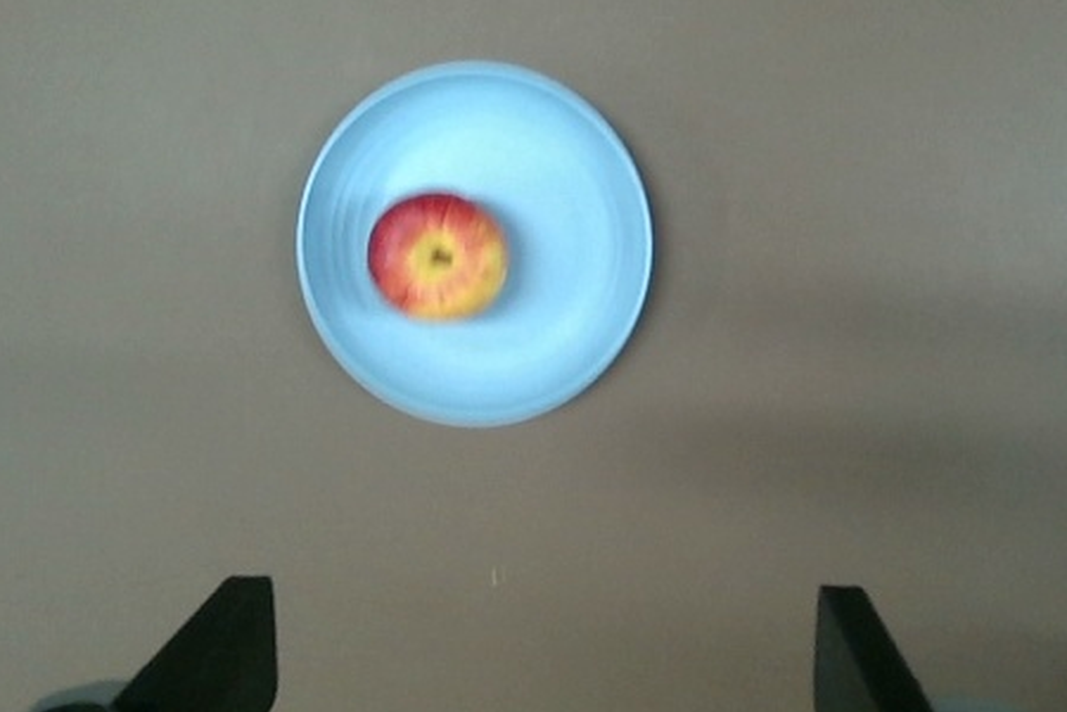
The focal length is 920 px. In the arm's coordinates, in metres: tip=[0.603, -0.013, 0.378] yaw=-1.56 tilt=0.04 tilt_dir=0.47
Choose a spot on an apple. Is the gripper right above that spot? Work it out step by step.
Apple: at (437, 255)
Going straight down, the gripper lands at: (600, 370)
Offset right in the picture ≈ -0.082 m
Offset up in the picture ≈ 0.067 m
Picture right, in the arm's axes = (cos(yaw), sin(yaw)) = (cos(-1.56), sin(-1.56)) = (0.011, -1.000)
Picture up, in the arm's axes = (-sin(yaw), cos(yaw)) = (1.000, 0.011)
Move = offset right × picture right + offset up × picture up = -0.082 × (0.011, -1.000) + 0.067 × (1.000, 0.011) = (0.066, 0.083) m
New position = tip + move = (0.603, -0.013) + (0.066, 0.083) = (0.669, 0.070) m
Distance to move = √(0.066² + 0.083²) = 0.106 m
Lined up (within 0.02 m)? 0.106 ≥ 0.02, so no
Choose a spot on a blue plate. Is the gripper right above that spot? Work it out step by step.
Blue plate: at (499, 136)
Going straight down, the gripper lands at: (600, 370)
Offset right in the picture ≈ -0.056 m
Offset up in the picture ≈ 0.134 m
Picture right, in the arm's axes = (cos(yaw), sin(yaw)) = (cos(-1.56), sin(-1.56)) = (0.011, -1.000)
Picture up, in the arm's axes = (-sin(yaw), cos(yaw)) = (1.000, 0.011)
Move = offset right × picture right + offset up × picture up = -0.056 × (0.011, -1.000) + 0.134 × (1.000, 0.011) = (0.133, 0.057) m
New position = tip + move = (0.603, -0.013) + (0.133, 0.057) = (0.736, 0.044) m
Distance to move = √(0.133² + 0.057²) = 0.145 m
Lined up (within 0.02 m)? 0.145 ≥ 0.02, so no
